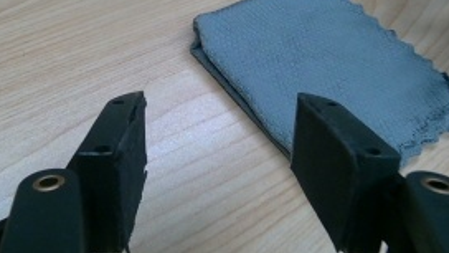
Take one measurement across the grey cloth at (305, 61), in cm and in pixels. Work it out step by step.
Real size ≈ 12.0 cm
Edge pixels: (236, 3), (416, 154)
Apparent size = sqrt((416 - 236)^2 + (154 - 3)^2) = 235 px
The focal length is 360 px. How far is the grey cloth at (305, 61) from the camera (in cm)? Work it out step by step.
Distance from the camera = focal length * real size / apparent size = 360 * 12.0 / 235 = 18.4 cm
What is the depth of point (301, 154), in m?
0.091
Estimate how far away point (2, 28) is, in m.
0.180
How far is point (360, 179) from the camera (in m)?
0.070
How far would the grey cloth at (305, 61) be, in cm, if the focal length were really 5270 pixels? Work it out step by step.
Distance from the camera = focal length * real size / apparent size = 5270 * 12.0 / 235 = 269.1 cm
